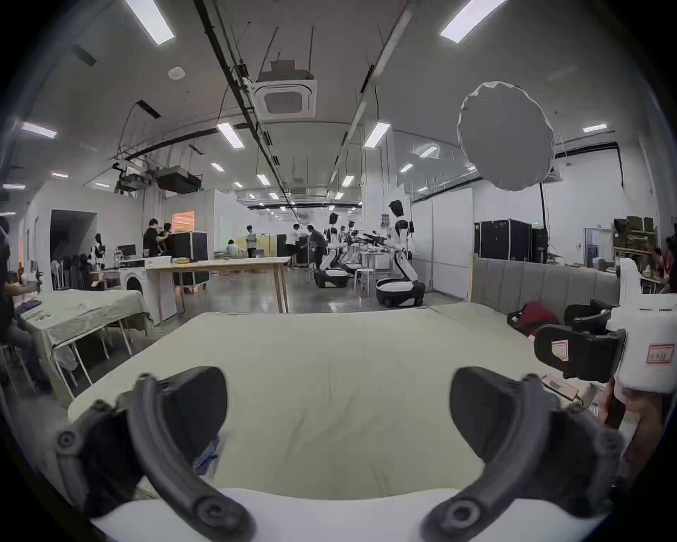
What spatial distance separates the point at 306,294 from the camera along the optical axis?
3.67 m

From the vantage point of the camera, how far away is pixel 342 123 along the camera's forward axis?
543.4 cm

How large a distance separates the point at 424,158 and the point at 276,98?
6796mm

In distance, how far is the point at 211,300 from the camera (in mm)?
3174

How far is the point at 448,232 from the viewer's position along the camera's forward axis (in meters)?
3.04

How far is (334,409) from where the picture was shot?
45.6 cm

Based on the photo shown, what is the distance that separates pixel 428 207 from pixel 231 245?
5.69 meters

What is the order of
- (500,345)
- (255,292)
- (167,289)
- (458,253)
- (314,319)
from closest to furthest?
(500,345)
(314,319)
(167,289)
(458,253)
(255,292)

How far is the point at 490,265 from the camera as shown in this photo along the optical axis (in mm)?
1129

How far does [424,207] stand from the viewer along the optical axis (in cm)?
366.2

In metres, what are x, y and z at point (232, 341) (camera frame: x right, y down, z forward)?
(-0.506, 0.330, 0.837)

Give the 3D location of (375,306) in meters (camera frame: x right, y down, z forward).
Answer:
(0.537, 0.512, 2.871)

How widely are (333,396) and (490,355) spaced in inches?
25.12

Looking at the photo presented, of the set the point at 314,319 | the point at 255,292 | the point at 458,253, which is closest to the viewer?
the point at 314,319

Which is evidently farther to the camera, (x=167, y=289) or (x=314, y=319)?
(x=167, y=289)

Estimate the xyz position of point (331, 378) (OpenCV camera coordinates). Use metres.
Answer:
(-0.024, 0.350, 0.600)

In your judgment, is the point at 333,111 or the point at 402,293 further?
the point at 333,111

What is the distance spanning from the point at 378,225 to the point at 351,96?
395.5 cm

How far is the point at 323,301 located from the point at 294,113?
3315 millimetres

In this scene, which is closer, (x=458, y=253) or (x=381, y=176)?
(x=458, y=253)

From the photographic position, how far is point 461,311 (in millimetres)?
1184

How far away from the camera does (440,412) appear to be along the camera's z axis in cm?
40.3

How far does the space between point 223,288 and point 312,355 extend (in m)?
4.23
